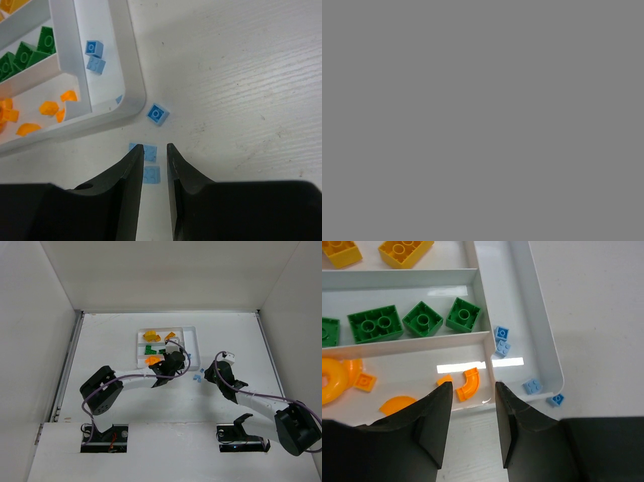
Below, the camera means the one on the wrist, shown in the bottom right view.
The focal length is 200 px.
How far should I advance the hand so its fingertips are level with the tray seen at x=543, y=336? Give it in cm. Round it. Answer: 10 centimetres along the approach axis.
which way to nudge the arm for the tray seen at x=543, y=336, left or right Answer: Hmm, right.
